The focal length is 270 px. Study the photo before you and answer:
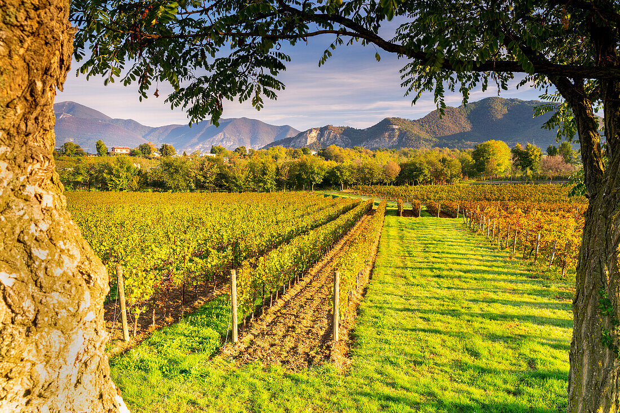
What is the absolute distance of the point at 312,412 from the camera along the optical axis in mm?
4285

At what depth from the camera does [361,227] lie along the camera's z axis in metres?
22.4

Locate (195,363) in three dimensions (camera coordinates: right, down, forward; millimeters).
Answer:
(-2324, 3186, 5414)

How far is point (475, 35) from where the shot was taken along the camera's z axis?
7.92 feet

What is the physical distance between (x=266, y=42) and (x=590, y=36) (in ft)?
11.8

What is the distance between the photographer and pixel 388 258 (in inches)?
545

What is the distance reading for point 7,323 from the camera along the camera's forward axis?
1.30 m

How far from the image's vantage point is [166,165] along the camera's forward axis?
76.9m

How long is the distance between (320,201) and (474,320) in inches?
1091

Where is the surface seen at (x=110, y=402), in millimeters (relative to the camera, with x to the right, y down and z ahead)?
(-1260, 1237, 1685)

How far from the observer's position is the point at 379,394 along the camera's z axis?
4656 mm

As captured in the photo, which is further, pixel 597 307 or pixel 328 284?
pixel 328 284

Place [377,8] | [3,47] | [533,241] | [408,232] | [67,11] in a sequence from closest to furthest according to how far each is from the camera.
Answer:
1. [3,47]
2. [67,11]
3. [377,8]
4. [533,241]
5. [408,232]

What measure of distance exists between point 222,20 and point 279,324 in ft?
22.4

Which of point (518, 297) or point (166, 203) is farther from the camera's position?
point (166, 203)

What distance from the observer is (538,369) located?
17.2 feet

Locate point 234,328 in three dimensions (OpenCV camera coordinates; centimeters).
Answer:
(-178, 288, 631)

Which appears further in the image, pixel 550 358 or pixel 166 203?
pixel 166 203

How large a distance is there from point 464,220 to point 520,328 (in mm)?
21664

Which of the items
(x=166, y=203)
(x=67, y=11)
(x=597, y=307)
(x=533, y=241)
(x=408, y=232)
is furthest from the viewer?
(x=166, y=203)

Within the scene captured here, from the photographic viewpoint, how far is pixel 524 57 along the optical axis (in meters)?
2.31

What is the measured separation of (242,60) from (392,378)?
588 centimetres

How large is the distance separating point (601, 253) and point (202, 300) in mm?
9492
